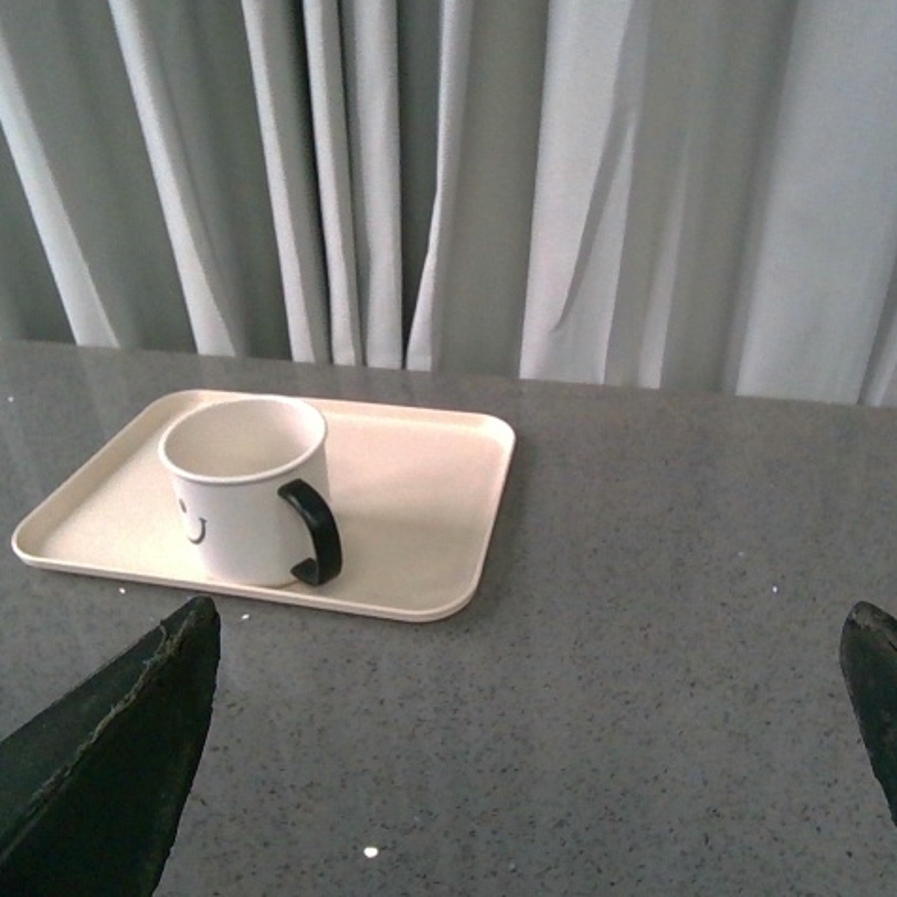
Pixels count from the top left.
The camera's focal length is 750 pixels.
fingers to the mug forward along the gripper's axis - 0.340 m
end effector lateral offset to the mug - 0.153 m to the left
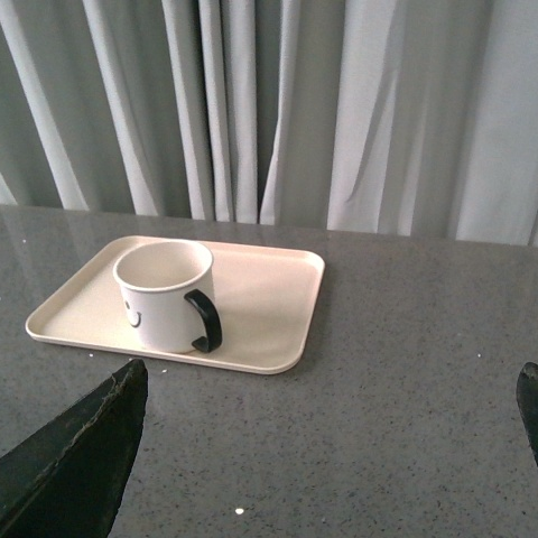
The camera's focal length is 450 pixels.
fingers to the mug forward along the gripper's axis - 0.266 m
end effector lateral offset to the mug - 0.138 m to the left
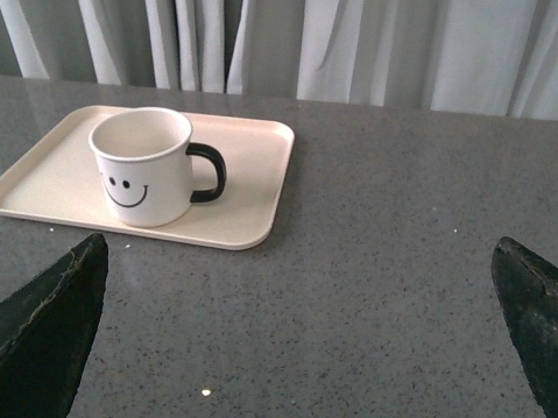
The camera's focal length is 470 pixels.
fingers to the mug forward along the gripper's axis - 0.345 m
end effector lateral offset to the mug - 0.136 m to the left
